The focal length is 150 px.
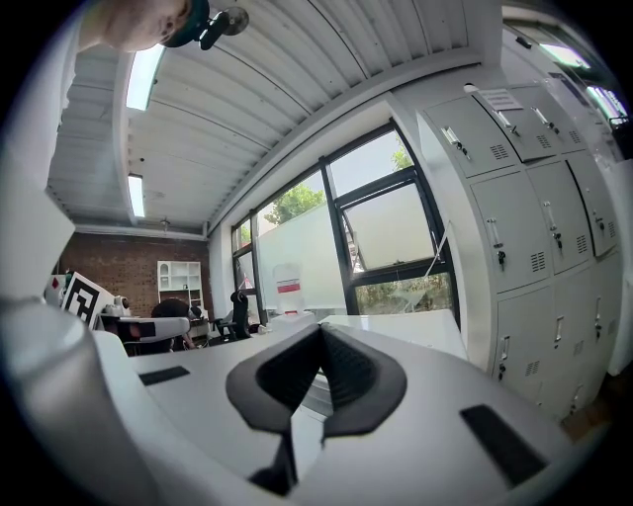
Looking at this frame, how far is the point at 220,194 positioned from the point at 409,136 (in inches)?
122.48

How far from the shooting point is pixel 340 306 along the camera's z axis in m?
1.579

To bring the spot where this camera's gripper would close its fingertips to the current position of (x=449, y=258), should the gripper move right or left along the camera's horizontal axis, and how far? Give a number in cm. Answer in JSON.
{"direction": "right", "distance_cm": 101.2}

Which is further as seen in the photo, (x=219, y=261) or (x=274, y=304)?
(x=219, y=261)

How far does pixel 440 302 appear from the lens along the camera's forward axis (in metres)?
1.051

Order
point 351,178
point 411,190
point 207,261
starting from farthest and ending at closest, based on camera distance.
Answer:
1. point 207,261
2. point 351,178
3. point 411,190

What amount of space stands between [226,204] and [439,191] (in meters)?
3.333

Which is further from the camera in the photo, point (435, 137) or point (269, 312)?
point (269, 312)

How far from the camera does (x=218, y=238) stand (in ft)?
10.180

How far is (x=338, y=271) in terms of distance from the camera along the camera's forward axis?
1608 millimetres

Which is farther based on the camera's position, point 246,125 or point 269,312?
point 269,312

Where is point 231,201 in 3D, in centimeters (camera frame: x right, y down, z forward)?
(-163.5, -94.9, 247.3)

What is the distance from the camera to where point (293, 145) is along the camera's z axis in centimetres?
160.3

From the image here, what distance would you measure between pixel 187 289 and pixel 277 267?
10.661 ft

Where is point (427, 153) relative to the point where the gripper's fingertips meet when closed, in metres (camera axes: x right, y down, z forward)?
(0.680, -0.665, 0.601)

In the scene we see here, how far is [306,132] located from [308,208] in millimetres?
930

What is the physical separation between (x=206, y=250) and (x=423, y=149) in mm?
4681

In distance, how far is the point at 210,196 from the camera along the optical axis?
8.055 feet

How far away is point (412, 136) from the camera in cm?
88.7

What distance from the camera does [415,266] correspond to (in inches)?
43.87

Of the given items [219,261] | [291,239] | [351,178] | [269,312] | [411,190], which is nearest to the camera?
[411,190]

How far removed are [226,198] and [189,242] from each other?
179.7 centimetres

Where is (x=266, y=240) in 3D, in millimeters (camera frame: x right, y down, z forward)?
(-905, -192, 2459)

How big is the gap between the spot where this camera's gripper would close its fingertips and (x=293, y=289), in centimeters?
120.7

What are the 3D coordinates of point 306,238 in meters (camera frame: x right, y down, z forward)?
(-0.175, -0.172, 1.925)

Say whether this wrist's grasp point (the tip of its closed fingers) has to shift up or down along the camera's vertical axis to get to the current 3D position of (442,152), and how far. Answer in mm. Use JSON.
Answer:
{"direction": "up", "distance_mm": 496}

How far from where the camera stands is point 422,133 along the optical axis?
24.20 inches
